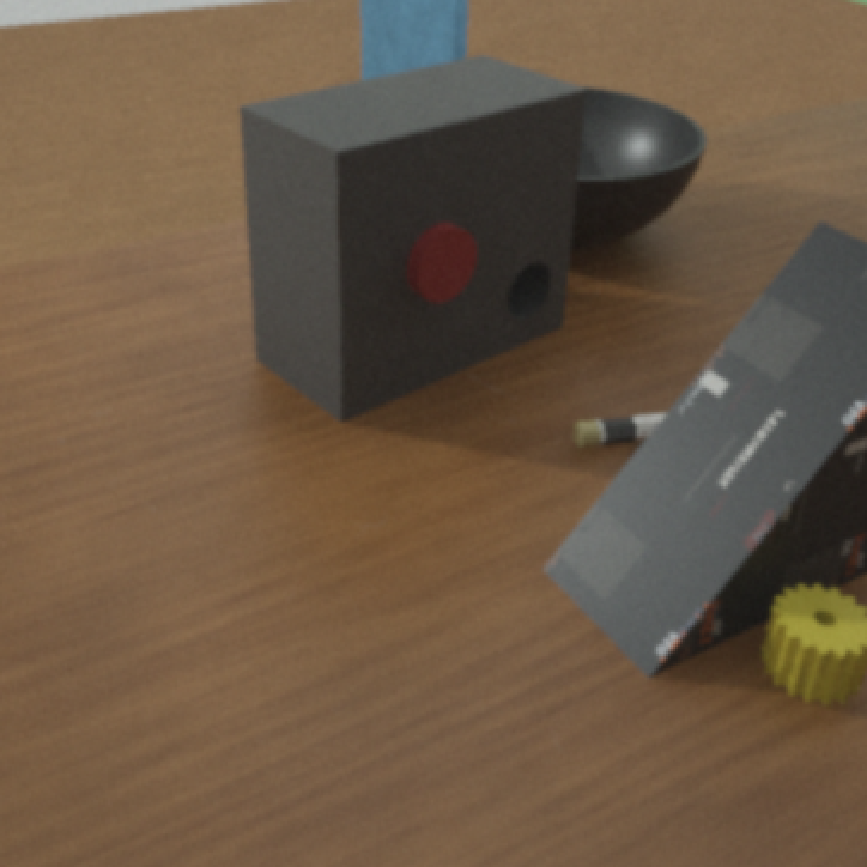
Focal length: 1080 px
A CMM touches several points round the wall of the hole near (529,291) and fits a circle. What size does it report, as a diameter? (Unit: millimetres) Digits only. 28
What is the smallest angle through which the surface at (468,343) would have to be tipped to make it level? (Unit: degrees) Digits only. 90
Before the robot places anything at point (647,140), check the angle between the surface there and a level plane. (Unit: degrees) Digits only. 67
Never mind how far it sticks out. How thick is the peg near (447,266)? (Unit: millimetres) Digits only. 32
